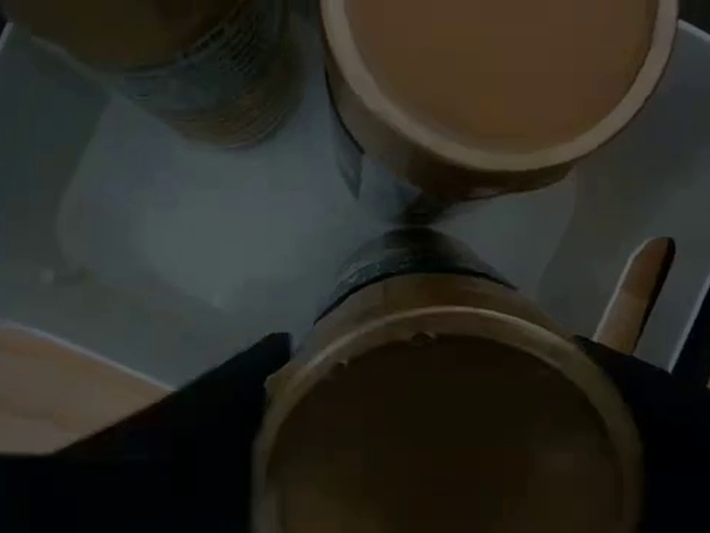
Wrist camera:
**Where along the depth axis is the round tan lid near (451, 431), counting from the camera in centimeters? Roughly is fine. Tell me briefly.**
Around 7 centimeters.

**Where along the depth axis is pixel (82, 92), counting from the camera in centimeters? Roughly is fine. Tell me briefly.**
Around 17 centimeters.

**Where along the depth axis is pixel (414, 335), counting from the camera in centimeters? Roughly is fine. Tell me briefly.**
Around 7 centimeters.

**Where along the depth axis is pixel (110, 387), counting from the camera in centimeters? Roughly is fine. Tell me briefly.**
Around 19 centimeters.

